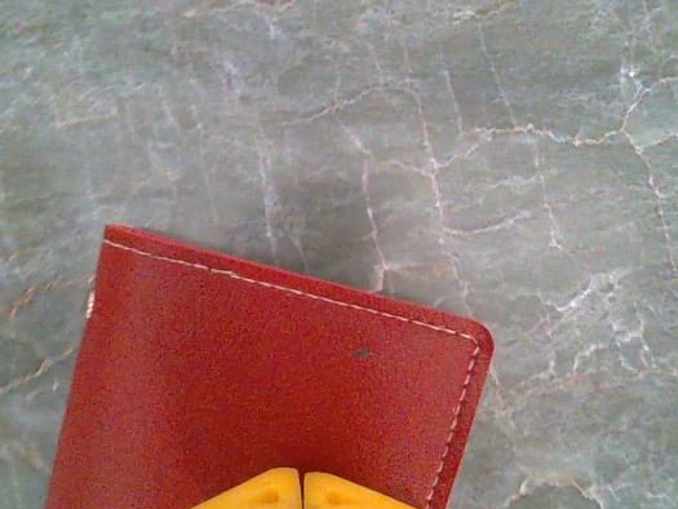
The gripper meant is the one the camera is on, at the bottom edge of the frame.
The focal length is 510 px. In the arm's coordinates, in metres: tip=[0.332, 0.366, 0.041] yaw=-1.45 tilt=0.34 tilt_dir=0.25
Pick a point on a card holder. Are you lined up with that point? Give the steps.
Card holder: pixel (275, 402)
Going straight down, the gripper lands at: (310, 460)
Gap right in the picture ≈ -0.008 m
Gap up in the picture ≈ 0.012 m
Picture right, in the arm's axes = (cos(yaw), sin(yaw)) = (cos(-1.45), sin(-1.45)) = (0.121, -0.993)
Picture up, in the arm's axes = (-sin(yaw), cos(yaw)) = (0.993, 0.121)
Move = gap right × picture right + gap up × picture up = -0.008 × (0.121, -0.993) + 0.012 × (0.993, 0.121) = (0.011, 0.009) m
Goal = tip + move = (0.332, 0.366) + (0.011, 0.009) = (0.343, 0.375) m
Length of the move = √(0.011² + 0.009²) = 0.014 m
Lined up (within 0.02 m)? 0.014 < 0.02, so yes
